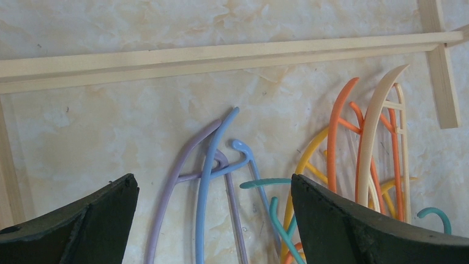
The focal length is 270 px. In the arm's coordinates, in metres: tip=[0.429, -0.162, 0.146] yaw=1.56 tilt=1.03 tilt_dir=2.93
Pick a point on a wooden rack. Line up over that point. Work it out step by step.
Wooden rack: pixel (15, 76)
Spot straight below the gripper: (175, 180)
Gap right in the image ≈ -0.127 m
Gap up in the image ≈ 0.075 m
Image right, in the arm's axes = (cos(yaw), sin(yaw)) = (cos(1.56), sin(1.56)) = (0.011, 1.000)
Image up, in the arm's axes = (-sin(yaw), cos(yaw)) = (-1.000, 0.011)
Move = gap right × image right + gap up × image up = -0.127 × (0.011, 1.000) + 0.075 × (-1.000, 0.011) = (-0.076, -0.126) m
New position = tip + move = (0.429, -0.162) + (-0.076, -0.126) = (0.353, -0.288) m
Length of the move = √((-0.076)² + (-0.126)²) = 0.147 m
Lined up already (within 0.02 m)? 0.147 ≥ 0.02, so no
